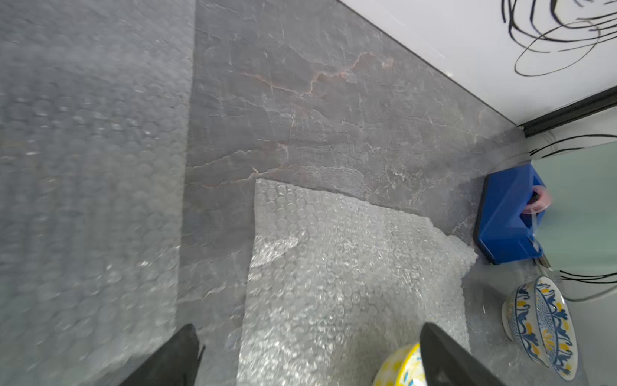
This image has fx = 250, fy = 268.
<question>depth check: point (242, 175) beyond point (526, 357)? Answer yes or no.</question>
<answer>no</answer>
